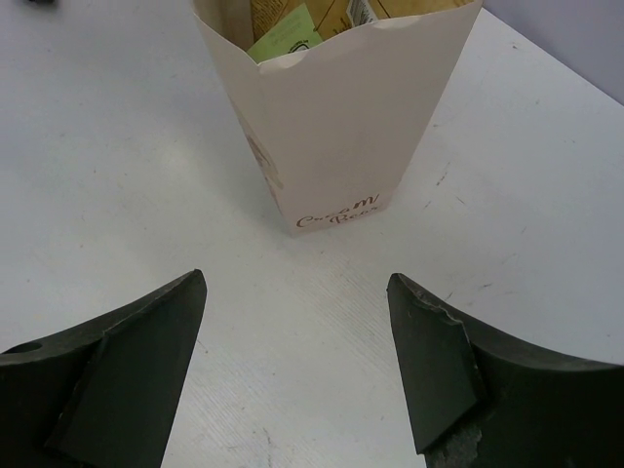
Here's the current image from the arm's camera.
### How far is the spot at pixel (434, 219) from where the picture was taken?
roughly 42.5 cm

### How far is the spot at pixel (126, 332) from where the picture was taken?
roughly 8.7 cm

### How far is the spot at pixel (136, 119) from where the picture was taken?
roughly 46.0 cm

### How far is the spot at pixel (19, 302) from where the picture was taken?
roughly 40.6 cm

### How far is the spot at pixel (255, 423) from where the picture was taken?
roughly 37.4 cm

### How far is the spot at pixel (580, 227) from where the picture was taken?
roughly 42.1 cm

